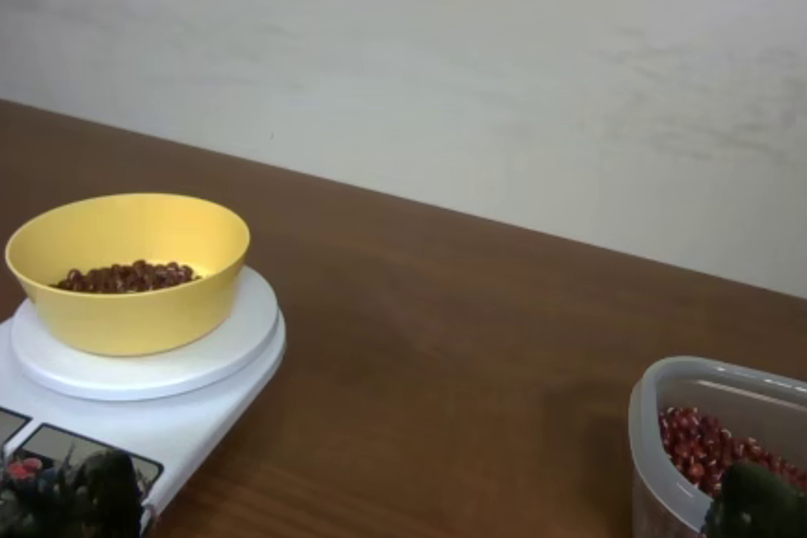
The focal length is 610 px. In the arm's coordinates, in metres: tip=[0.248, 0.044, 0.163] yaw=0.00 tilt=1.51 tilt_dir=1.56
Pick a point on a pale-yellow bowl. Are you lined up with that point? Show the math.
Pale-yellow bowl: pixel (127, 228)
Where the gripper would land, going straight down: below the picture
Offset right in the picture ≈ -0.178 m
Offset up in the picture ≈ 0.269 m
Picture right, in the arm's axes = (cos(yaw), sin(yaw)) = (cos(0.00), sin(0.00)) = (1.000, 0.000)
Picture up, in the arm's axes = (-sin(yaw), cos(yaw)) = (0.000, 1.000)
Move = offset right · picture right + offset up · picture up = -0.178 · (1.000, 0.000) + 0.269 · (0.000, 1.000) = (-0.178, 0.269) m
Target = tip + move = (0.248, 0.044) + (-0.178, 0.269) = (0.070, 0.313) m
Length of the move = √((-0.178)² + 0.269²) = 0.323 m
Lined up (within 0.02 m)? 0.323 ≥ 0.02, so no
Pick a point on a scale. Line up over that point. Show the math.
Scale: pixel (39, 399)
Where the gripper would land, going straight down: below the picture
Offset right in the picture ≈ -0.178 m
Offset up in the picture ≈ 0.163 m
Picture right, in the arm's axes = (cos(yaw), sin(yaw)) = (cos(0.00), sin(0.00)) = (1.000, 0.000)
Picture up, in the arm's axes = (-sin(yaw), cos(yaw)) = (0.000, 1.000)
Move = offset right · picture right + offset up · picture up = -0.178 · (1.000, 0.000) + 0.163 · (0.000, 1.000) = (-0.178, 0.163) m
Target = tip + move = (0.248, 0.044) + (-0.178, 0.163) = (0.070, 0.207) m
Length of the move = √((-0.178)² + 0.163²) = 0.241 m
Already lined up (within 0.02 m)? 0.241 ≥ 0.02, so no
